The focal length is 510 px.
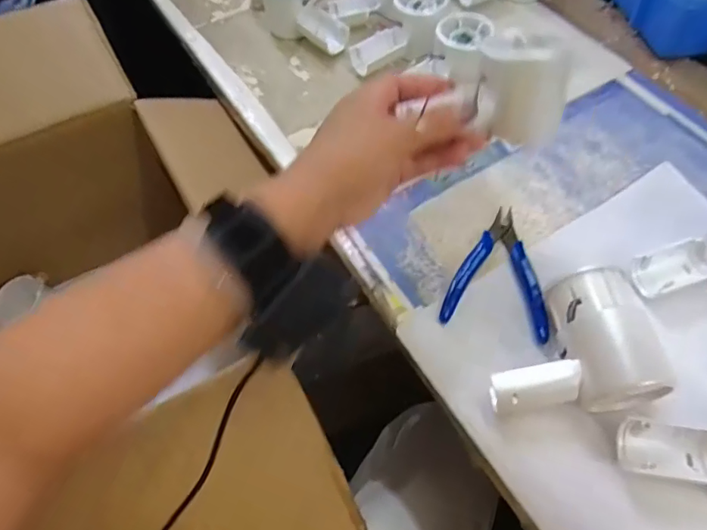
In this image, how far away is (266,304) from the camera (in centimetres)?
28.3

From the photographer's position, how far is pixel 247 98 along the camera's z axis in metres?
0.53

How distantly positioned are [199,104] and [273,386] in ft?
1.06

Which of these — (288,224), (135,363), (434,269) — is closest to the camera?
(135,363)

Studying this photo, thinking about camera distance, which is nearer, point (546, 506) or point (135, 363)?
point (135, 363)

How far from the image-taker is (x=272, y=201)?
0.943ft

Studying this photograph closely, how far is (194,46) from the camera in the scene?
58.3cm

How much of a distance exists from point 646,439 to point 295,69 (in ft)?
1.57

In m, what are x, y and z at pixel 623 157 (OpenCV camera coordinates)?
(0.250, -0.100, 0.470)

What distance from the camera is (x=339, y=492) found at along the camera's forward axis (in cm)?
37.9

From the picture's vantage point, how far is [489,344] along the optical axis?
37.7 centimetres

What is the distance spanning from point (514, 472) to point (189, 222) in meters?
0.26

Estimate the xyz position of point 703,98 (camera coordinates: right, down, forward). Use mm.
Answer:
(352, -168, 509)

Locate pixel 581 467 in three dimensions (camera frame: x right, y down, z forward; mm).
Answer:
(150, 133, 333)

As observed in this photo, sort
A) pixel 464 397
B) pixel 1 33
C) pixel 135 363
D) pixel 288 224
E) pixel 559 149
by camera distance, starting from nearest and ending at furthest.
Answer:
1. pixel 135 363
2. pixel 288 224
3. pixel 464 397
4. pixel 559 149
5. pixel 1 33

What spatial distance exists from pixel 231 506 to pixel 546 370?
0.782ft

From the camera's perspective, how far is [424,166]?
1.127 ft

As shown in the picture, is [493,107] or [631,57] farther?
[631,57]

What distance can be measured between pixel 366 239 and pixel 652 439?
9.78 inches

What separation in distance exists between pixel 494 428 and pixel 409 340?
0.09 metres

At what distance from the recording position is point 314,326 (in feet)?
2.56

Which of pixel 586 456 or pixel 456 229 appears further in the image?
pixel 456 229

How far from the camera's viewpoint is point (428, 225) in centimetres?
43.8
